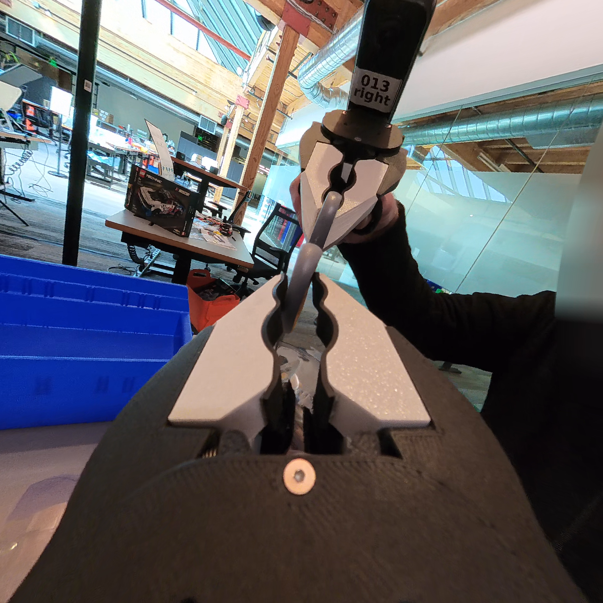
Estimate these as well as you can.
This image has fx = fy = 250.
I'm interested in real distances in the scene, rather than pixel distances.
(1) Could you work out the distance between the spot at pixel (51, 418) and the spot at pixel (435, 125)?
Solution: 4.304 metres
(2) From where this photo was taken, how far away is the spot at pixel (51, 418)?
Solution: 0.267 metres
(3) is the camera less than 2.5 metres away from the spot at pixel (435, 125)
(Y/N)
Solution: N
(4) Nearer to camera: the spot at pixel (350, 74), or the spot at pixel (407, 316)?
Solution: the spot at pixel (407, 316)
